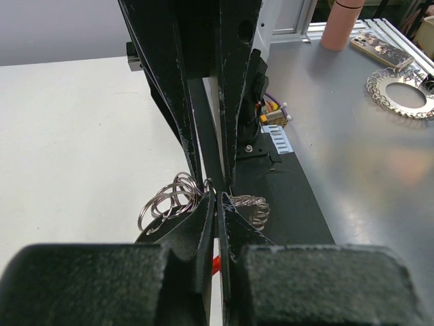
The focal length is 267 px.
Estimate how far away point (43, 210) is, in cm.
39.8
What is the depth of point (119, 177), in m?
0.44
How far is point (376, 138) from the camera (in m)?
0.51
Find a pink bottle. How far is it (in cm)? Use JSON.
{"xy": [342, 23], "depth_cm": 62.5}
